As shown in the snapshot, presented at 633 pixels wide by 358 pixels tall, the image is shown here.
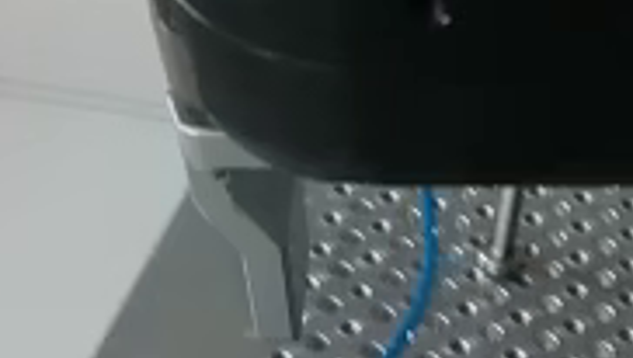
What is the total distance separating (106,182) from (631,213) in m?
1.236

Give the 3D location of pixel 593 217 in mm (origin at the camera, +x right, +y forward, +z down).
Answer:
(115, 433, 16)

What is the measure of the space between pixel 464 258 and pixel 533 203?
0.049m

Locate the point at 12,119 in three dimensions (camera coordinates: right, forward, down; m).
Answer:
(-0.467, 1.696, -0.089)

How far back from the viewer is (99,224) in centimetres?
151.7

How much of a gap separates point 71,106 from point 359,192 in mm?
1346

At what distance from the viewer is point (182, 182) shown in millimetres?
1598

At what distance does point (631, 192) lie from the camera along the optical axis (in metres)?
0.446

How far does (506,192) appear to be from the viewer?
1.275ft

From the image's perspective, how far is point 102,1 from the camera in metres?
1.588

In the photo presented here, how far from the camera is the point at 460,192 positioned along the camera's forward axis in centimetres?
44.2

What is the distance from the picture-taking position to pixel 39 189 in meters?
1.570

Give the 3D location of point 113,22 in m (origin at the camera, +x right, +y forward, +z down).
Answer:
(-0.296, 1.608, -0.228)

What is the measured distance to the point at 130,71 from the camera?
1.658 metres

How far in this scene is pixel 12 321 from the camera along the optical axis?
1.370m

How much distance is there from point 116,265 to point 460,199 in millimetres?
1073
